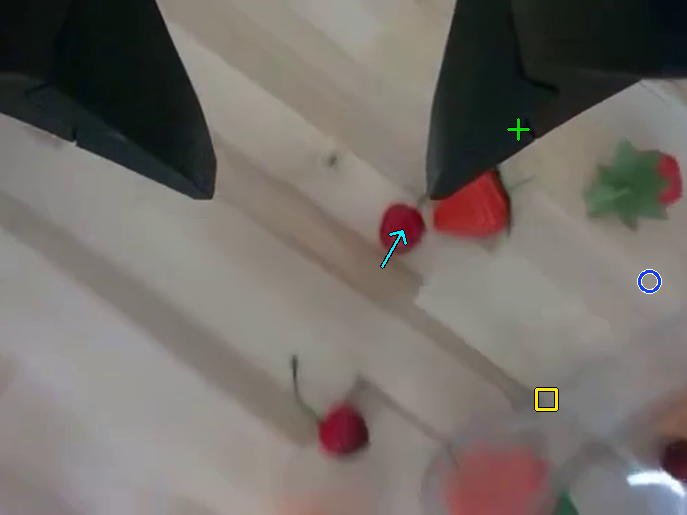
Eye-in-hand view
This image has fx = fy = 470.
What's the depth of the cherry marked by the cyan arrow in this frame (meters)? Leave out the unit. 0.220
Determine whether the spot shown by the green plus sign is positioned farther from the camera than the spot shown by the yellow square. No
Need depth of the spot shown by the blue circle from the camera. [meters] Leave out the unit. 0.237
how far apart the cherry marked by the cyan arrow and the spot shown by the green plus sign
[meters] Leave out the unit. 0.150
